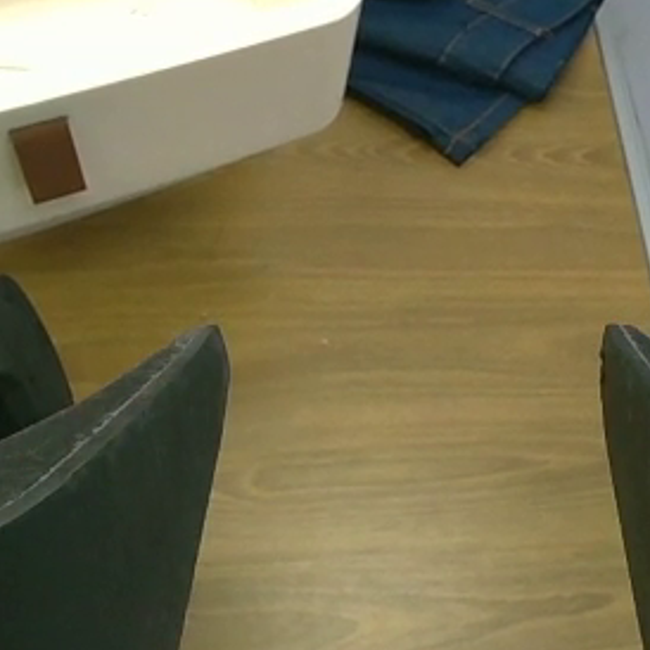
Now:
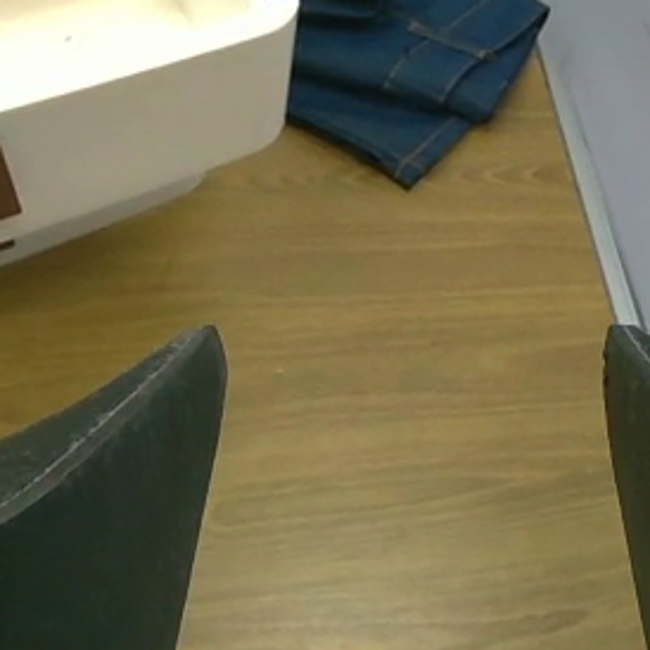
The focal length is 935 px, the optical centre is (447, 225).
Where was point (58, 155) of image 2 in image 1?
[123, 135]
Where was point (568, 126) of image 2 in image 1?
[621, 108]
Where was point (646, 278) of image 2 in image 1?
out of view
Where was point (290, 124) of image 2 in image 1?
[347, 99]
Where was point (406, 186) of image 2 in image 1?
[457, 162]
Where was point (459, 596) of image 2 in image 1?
[488, 573]
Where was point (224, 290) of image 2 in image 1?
[273, 259]
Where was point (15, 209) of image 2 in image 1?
[80, 186]
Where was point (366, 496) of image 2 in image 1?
[403, 470]
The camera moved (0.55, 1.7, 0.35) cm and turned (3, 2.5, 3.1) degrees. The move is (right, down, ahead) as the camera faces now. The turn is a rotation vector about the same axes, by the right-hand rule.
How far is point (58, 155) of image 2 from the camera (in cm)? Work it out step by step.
Same point in image 1: (123, 135)
Lens distortion: small
Corrected for the turn = (123, 135) rotated by (-3, -2.5, -3.1) degrees = (75, 202)
Disparity in y = 202 - 155 = 47 px
Pixels from centre = 202 - 225 = -23 px
Depth = (focal length * move down - pixels from centre * move ahead) / disparity = (935 * 1.7 - (-23) * 0.35) / 47 = (1589.5 - (-8.05)) / 47 = 1597.55 / 47 = 34.0 cm
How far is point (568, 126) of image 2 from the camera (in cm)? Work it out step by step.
Same point in image 1: (621, 108)
Lens distortion: small
Corrected for the turn = (621, 108) rotated by (-3, -2.5, -3.1) degrees = (573, 150)
Disparity in y = 150 - 126 = 24 px
Pixels from centre = 150 - 225 = -75 px
Depth = (focal length * move down - pixels from centre * move ahead) / disparity = (935 * 1.7 - (-75) * 0.35) / 24 = (1589.5 - (-26.25)) / 24 = 1615.75 / 24 = 67.3 cm
